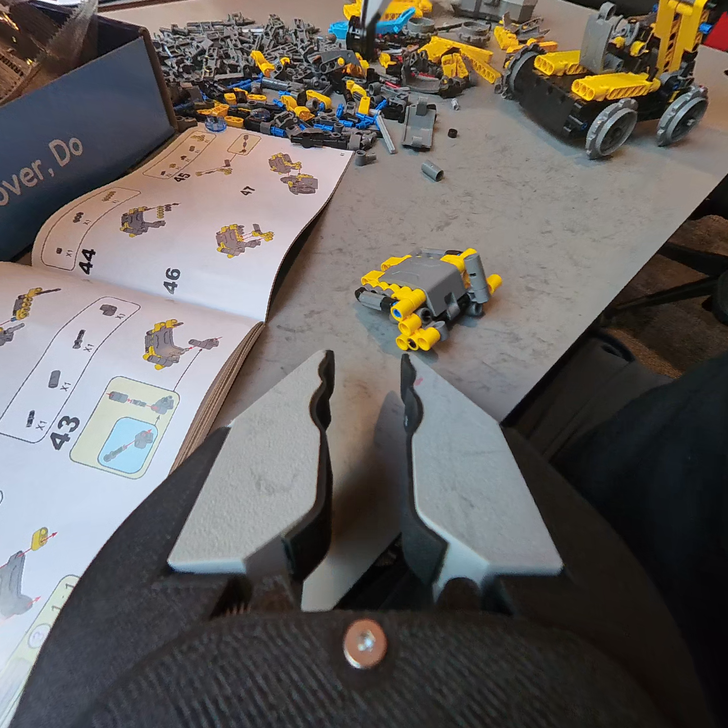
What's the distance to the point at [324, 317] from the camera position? About 19.2 cm
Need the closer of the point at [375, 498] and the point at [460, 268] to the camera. The point at [375, 498]
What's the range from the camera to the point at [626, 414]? About 21.8 cm
